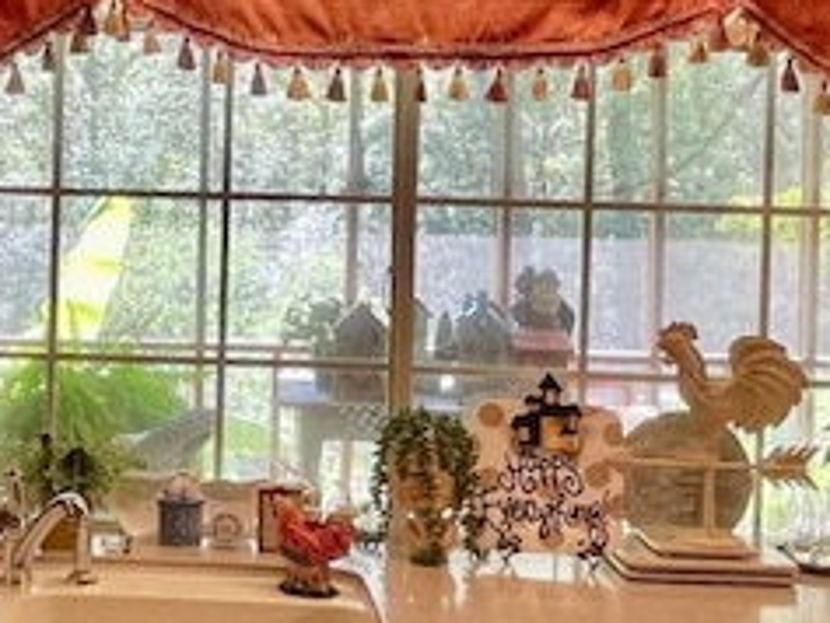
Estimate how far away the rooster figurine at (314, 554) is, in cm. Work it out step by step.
Opposite edges: (294, 499), (294, 596)
Physical size ~ 15.2 cm
Apparent size = 596 - 499 = 97 px
Focal length ~ 1450 px
Distance from the camera = focal length * physical size / apparent size = 1450 * 15.2 / 97 = 227.2 cm
